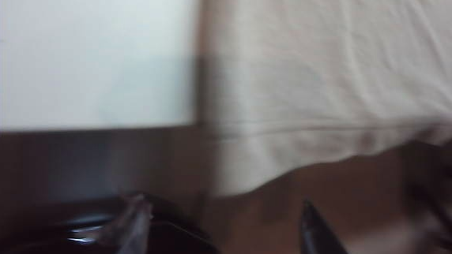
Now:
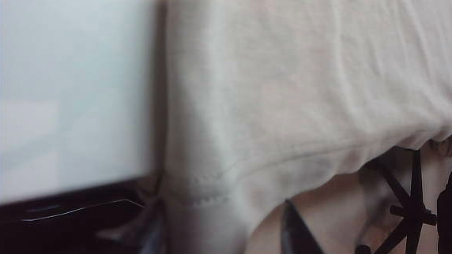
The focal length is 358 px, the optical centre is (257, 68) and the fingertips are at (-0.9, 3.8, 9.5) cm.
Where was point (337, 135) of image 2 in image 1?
[350, 115]
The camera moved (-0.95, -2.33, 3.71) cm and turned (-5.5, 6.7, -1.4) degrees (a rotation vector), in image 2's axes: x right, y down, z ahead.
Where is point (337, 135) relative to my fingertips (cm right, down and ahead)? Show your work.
Same point in image 1: (350, 115)
Lens distortion: small
Without the rotation = (350, 115) rotated by (5.5, -6.7, 1.4) degrees = (305, 81)
Parallax in y = 81 - 135 = -54 px
Pixels from centre = 81 - 68 = 13 px
Depth = (focal length · move down - pixels from centre · move ahead) / parallax = (358 · (-2.33) - 13 · 3.71) / (-54) = (-834.14 - 48.23) / (-54) = -882.37 / (-54) = 16.3 cm
Right of the camera = (x - centre x) · depth / focal length = (337 - 257) · 16.3 / 358 = 3.6 cm
Down from the camera = (y - centre y) · depth / focal length = (135 - 68) · 16.3 / 358 = 3.1 cm
From the fingertips = (right, down, depth) - fingertips = (3.6, 3.1, 16.3) - (-0.9, 3.8, 9.5) = (4.5, -0.7, 6.8) cm
Is that point where the fingertips would close? no
